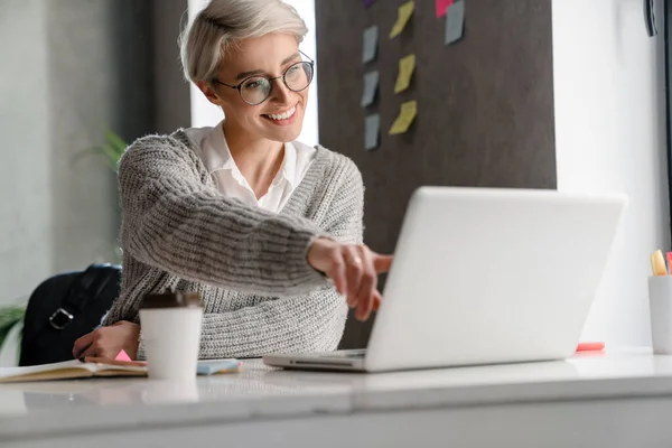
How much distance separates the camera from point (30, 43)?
3941 mm

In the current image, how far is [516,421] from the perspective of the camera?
0.77 metres

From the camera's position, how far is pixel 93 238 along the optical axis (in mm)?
4016

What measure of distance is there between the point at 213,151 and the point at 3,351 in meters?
2.33

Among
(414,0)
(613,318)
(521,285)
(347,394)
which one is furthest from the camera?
(414,0)

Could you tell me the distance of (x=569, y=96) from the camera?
222cm

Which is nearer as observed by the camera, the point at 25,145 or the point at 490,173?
the point at 490,173

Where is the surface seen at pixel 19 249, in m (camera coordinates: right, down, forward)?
(-1.28, 0.10, 3.86)

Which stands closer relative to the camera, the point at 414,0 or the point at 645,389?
the point at 645,389

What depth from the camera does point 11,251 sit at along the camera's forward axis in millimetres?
3846

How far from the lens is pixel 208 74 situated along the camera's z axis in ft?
5.65

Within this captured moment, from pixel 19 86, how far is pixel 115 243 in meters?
0.75

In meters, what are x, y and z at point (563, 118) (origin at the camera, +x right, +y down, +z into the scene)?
(0.53, -0.24, 2.21)

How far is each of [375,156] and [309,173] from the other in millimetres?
1239

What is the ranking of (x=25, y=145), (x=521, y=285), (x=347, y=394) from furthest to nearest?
(x=25, y=145) > (x=521, y=285) > (x=347, y=394)

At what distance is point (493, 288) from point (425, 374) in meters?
0.13

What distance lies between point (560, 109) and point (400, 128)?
698 mm

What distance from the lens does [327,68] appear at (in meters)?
3.30

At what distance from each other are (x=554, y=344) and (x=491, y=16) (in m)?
1.47

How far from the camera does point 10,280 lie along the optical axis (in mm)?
3834

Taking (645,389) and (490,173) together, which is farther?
(490,173)

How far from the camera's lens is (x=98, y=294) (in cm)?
212

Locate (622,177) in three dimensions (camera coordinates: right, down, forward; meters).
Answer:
(0.66, -0.11, 2.21)
